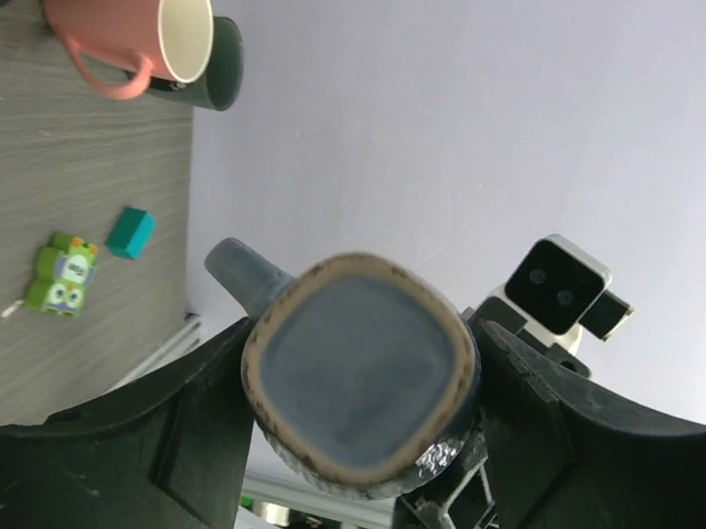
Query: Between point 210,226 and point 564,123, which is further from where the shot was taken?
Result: Point 210,226 is the more distant one.
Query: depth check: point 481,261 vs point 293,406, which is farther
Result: Point 481,261 is the farther one.
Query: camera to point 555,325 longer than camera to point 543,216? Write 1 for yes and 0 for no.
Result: 0
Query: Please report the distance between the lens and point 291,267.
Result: Depth: 27.6 inches.
